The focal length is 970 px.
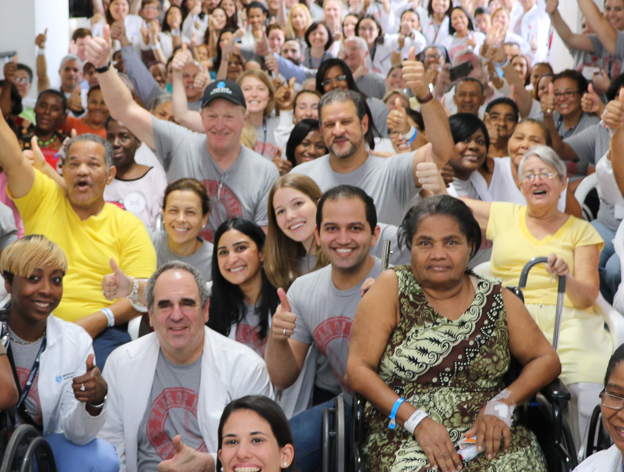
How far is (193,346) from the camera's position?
9.53ft

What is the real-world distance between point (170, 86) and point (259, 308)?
409 cm

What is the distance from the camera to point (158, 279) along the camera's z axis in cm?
288

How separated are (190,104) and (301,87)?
82 centimetres

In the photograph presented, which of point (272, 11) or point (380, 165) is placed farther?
point (272, 11)

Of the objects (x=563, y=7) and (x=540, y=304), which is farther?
(x=563, y=7)

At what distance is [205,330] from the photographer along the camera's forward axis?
2.96 m

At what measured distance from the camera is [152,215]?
4440 millimetres

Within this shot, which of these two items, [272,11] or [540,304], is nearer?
[540,304]

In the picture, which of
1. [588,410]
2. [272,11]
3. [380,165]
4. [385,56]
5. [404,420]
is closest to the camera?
[404,420]

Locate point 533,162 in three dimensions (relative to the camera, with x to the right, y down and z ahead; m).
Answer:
(0.80, -0.27, 3.49)

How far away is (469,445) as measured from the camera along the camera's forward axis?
8.57 feet

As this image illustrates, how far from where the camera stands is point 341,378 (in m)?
3.11

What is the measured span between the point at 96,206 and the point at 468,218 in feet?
5.34

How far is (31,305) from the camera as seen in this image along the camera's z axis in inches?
115

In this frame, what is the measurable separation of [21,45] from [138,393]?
5968 mm

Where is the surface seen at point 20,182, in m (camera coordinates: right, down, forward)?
(-1.12, -0.21, 3.71)

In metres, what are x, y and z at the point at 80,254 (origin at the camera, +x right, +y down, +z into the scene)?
(-0.87, 0.07, 3.66)

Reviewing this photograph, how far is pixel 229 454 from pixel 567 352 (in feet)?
4.95

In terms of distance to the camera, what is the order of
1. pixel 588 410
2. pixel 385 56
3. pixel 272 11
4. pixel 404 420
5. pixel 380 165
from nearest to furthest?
pixel 404 420 < pixel 588 410 < pixel 380 165 < pixel 385 56 < pixel 272 11

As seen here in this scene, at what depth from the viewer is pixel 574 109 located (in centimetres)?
534

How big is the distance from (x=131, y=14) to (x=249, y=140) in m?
6.08

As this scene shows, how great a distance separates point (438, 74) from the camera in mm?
6491
